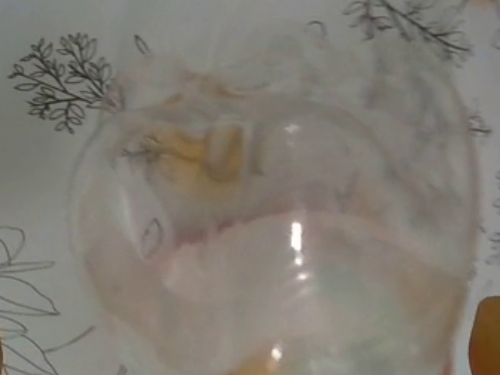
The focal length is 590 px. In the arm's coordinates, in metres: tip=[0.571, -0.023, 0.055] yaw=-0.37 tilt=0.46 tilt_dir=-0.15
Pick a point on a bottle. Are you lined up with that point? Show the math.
Bottle: pixel (274, 215)
Spot straight below the gripper: (155, 219)
Offset right in the image ≈ 0.029 m
Offset up in the image ≈ -0.006 m
Image right, in the arm's axes = (cos(yaw), sin(yaw)) = (cos(-0.37), sin(-0.37)) = (0.932, -0.362)
Image up, in the arm's axes = (-sin(yaw), cos(yaw)) = (0.362, 0.932)
Move = offset right × image right + offset up × image up = 0.029 × (0.932, -0.362) + (-0.006) × (0.362, 0.932) = (0.025, -0.016) m
Target = tip + move = (0.571, -0.023) + (0.025, -0.016) = (0.596, -0.039) m
Length of the move = √(0.025² + (-0.016)²) = 0.030 m
Lined up (within 0.02 m)? 0.030 ≥ 0.02, so no
